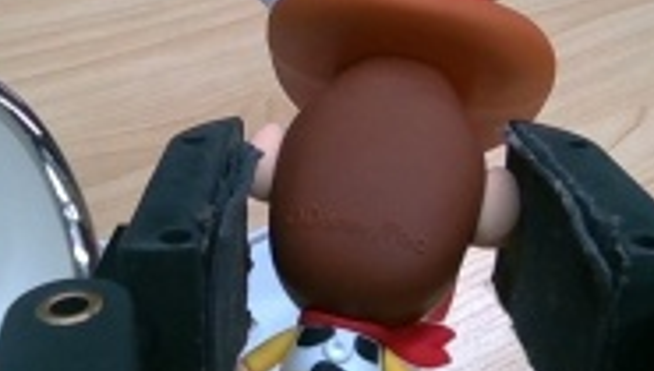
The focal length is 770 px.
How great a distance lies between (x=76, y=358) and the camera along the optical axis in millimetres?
61

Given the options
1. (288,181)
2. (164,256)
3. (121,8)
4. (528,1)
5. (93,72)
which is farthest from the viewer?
(528,1)

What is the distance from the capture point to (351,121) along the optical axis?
0.095 meters

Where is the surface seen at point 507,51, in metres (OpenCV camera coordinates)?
(0.023, -0.017, 0.099)

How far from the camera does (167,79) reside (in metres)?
0.293

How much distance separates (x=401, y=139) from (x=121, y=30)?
24.1 centimetres

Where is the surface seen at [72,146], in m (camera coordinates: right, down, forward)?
(-0.089, -0.014, 0.263)

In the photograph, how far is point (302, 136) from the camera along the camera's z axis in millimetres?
96

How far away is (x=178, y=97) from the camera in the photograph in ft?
0.942

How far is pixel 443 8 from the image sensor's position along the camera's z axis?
9.8 centimetres

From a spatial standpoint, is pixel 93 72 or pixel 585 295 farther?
pixel 93 72

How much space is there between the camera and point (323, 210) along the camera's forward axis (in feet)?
0.296

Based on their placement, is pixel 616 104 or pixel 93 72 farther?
pixel 616 104

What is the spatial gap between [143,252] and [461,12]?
0.170ft

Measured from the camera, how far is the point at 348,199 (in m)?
0.091

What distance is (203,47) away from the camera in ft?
1.015

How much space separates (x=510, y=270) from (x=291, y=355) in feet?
0.112

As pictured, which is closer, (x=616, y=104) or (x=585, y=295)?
(x=585, y=295)

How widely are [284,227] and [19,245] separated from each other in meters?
0.104

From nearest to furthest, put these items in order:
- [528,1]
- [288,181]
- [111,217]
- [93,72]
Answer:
1. [288,181]
2. [111,217]
3. [93,72]
4. [528,1]

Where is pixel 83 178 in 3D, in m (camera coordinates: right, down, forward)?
(-0.082, -0.003, 0.254)

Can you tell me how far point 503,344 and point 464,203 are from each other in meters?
0.154

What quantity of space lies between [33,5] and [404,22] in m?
0.255
